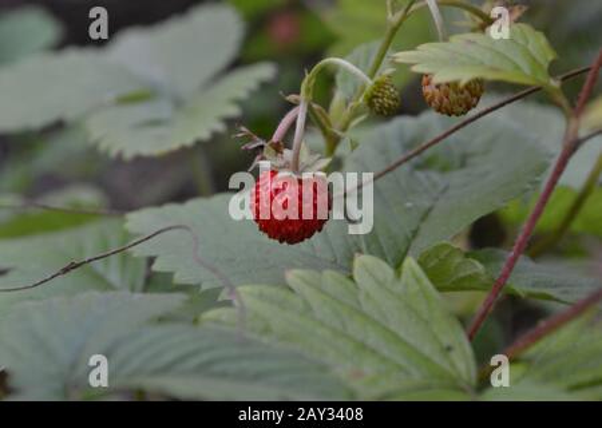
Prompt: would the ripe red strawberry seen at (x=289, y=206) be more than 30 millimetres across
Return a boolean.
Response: false

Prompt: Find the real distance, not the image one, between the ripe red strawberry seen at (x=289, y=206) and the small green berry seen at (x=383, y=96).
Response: 26 millimetres

